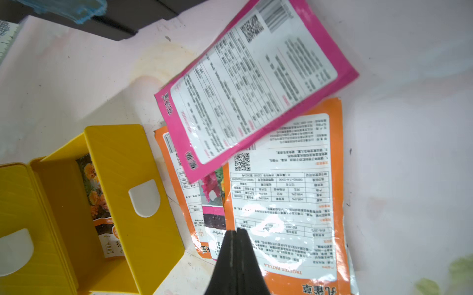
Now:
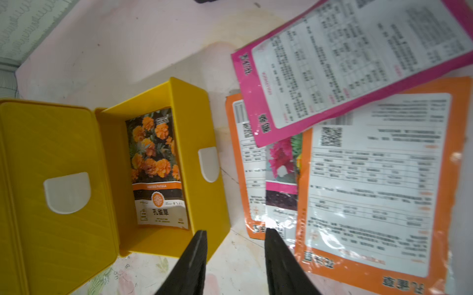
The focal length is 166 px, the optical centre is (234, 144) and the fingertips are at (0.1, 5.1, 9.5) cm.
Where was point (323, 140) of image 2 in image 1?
[236, 165]
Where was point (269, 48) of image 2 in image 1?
[183, 87]
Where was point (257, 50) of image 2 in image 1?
[174, 89]
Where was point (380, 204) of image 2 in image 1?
[290, 219]
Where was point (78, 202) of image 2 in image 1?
[19, 261]
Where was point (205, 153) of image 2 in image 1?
[137, 191]
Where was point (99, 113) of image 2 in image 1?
[37, 163]
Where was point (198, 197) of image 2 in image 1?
[135, 235]
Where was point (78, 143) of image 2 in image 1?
[12, 201]
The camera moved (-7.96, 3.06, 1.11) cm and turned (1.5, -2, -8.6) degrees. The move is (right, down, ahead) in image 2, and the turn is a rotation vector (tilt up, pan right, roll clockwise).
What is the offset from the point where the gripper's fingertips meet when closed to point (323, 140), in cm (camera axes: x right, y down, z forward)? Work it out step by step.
Match in image 1: (236, 165)
Lens distortion: small
Corrected for the turn = (236, 165) rotated by (-1.5, 2, 8.6) degrees = (238, 170)
Disparity in x = 238 - 323 = -85 px
Pixels from centre = 238 - 234 = 4 px
Depth = (focal length * move right - pixels from centre * move ahead) / disparity = (166 * (-7.96) - 4 * 1.11) / (-85) = (-1321.36 - 4.44) / (-85) = -1325.8 / (-85) = 15.6 cm
Right of the camera = (x - centre x) * depth / focal length = (323 - 234) * 15.6 / 166 = 8.4 cm
Down from the camera = (y - centre y) * depth / focal length = (140 - 144) * 15.6 / 166 = -0.4 cm
From the fingertips = (right, down, depth) - fingertips = (8.4, -0.4, 15.6) - (0.1, 5.1, 9.5) = (8.3, -5.5, 6.1) cm
Would closing now pinch that exact spot? no
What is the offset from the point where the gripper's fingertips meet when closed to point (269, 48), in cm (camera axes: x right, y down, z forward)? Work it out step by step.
Match in image 1: (183, 87)
Lens distortion: small
Corrected for the turn = (183, 87) rotated by (-1.5, 2, 8.6) degrees = (198, 86)
Disparity in x = 198 - 269 = -71 px
Pixels from centre = 198 - 234 = -36 px
Depth = (focal length * move right - pixels from centre * move ahead) / disparity = (166 * (-7.96) - (-36) * 1.11) / (-71) = (-1321.36 - (-39.96)) / (-71) = -1281.4 / (-71) = 18.0 cm
Right of the camera: about 3.8 cm
Down from the camera: about -9.7 cm
From the fingertips = (right, down, depth) - fingertips = (3.8, -9.7, 18.0) - (0.1, 5.1, 9.5) = (3.7, -14.8, 8.5) cm
Would closing now pinch that exact spot? no
